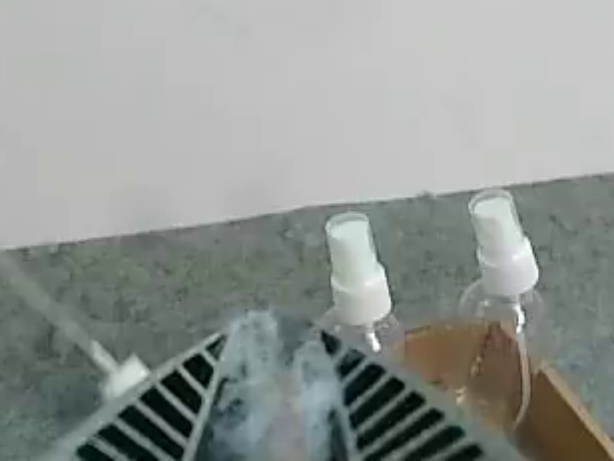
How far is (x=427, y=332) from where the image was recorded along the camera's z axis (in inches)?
17.34

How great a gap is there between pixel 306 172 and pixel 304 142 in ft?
0.071

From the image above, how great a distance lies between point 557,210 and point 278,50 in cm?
21.1

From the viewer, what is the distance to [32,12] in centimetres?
45.6

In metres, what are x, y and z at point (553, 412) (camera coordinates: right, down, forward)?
(0.114, 0.084, 0.421)

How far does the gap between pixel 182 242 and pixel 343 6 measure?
17.0 centimetres

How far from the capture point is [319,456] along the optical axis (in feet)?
0.382

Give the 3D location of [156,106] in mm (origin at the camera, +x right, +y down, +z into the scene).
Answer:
(-85, -70, 503)

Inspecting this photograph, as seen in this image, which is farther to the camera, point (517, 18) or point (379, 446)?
point (517, 18)

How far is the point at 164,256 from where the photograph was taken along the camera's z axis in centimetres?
53.5

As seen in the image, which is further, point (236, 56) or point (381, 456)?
point (236, 56)

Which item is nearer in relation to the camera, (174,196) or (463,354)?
(463,354)

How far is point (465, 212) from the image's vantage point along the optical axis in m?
0.573

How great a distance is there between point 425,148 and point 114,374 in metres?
0.236

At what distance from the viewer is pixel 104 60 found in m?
0.480

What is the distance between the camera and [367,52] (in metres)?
0.515

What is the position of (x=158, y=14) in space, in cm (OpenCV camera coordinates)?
(-7.8, -11.4, 47.2)

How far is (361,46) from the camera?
511 mm

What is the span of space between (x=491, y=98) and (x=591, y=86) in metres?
0.066

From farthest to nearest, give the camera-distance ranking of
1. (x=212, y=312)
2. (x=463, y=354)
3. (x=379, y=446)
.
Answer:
1. (x=212, y=312)
2. (x=463, y=354)
3. (x=379, y=446)

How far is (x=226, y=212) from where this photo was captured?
0.558 meters

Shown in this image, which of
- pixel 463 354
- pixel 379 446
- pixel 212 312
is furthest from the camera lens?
pixel 212 312

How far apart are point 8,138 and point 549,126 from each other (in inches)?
12.99
